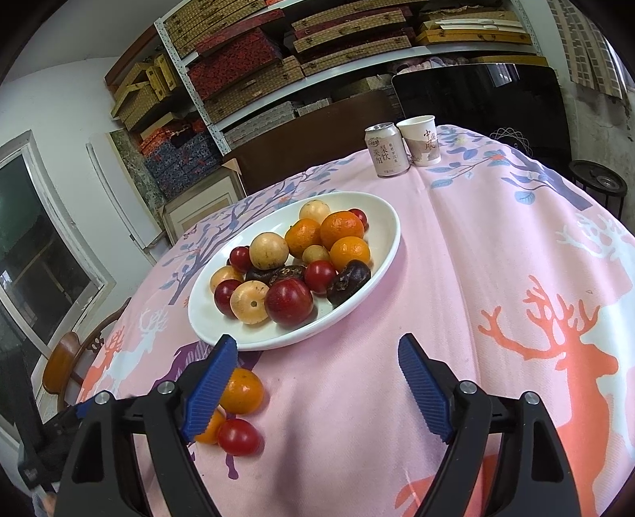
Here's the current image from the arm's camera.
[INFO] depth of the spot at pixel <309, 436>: 5 inches.
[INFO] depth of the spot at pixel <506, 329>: 5 inches.
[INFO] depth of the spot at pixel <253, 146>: 45 inches.
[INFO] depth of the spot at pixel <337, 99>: 43 inches.
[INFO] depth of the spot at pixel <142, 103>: 40 inches.
